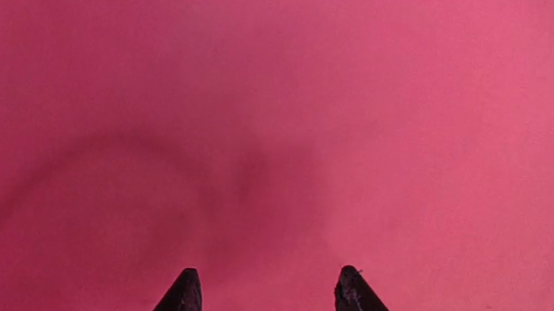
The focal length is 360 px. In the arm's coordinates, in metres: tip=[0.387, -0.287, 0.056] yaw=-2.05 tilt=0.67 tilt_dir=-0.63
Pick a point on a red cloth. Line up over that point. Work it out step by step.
Red cloth: pixel (264, 73)
Where the gripper would land: (253, 249)
Gap right in the image ≈ 0.006 m
Gap up in the image ≈ 0.077 m
Image right, in the arm's axes = (cos(yaw), sin(yaw)) = (cos(-2.05), sin(-2.05)) = (-0.461, -0.887)
Image up, in the arm's axes = (-sin(yaw), cos(yaw)) = (0.887, -0.461)
Move = gap right * image right + gap up * image up = 0.006 * (-0.461, -0.887) + 0.077 * (0.887, -0.461) = (0.066, -0.041) m
New position = tip + move = (0.387, -0.287) + (0.066, -0.041) = (0.453, -0.328) m
Length of the move = sqrt(0.066^2 + (-0.041)^2) = 0.078 m
Lined up already (within 0.02 m)? 0.078 >= 0.02, so no
